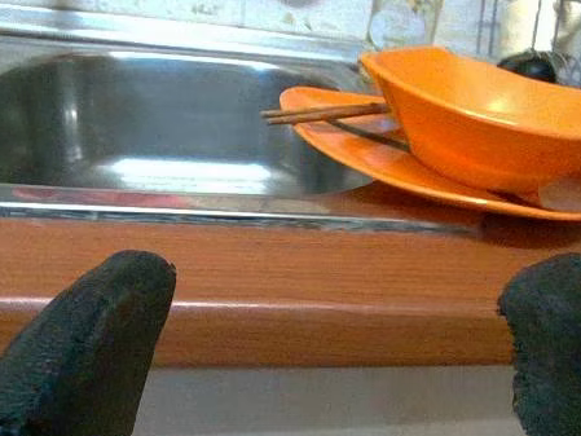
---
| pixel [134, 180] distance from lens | 62.5 cm |
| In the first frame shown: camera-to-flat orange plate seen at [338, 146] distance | 33.5 cm |
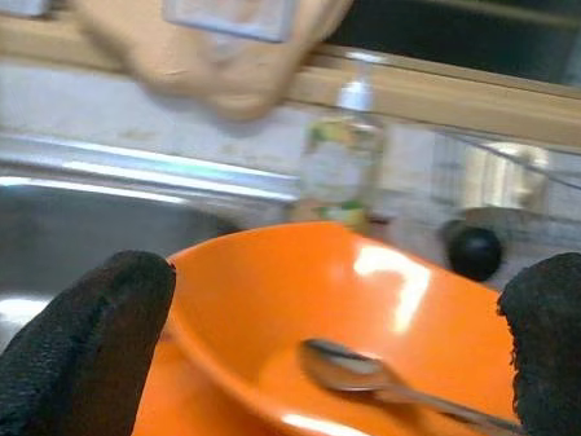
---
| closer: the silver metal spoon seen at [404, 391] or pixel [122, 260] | pixel [122, 260] |
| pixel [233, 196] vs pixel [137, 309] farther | pixel [233, 196] |
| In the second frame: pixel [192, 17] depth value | 52.3 cm |
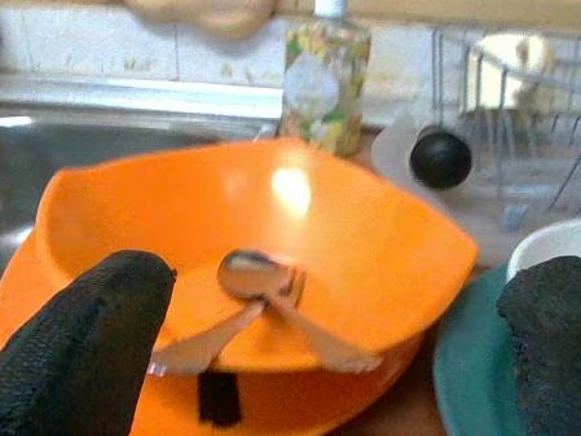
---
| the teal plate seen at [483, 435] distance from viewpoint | 18.5 cm |
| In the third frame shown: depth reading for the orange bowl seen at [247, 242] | 31.1 cm |
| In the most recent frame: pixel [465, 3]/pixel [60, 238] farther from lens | pixel [465, 3] |
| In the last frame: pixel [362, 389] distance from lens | 21.9 cm |
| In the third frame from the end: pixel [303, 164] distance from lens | 63.0 cm |
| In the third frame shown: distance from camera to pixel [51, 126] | 56.7 cm |
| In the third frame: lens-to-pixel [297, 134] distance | 50.6 cm |
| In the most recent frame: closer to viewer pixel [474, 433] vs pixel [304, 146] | pixel [474, 433] |
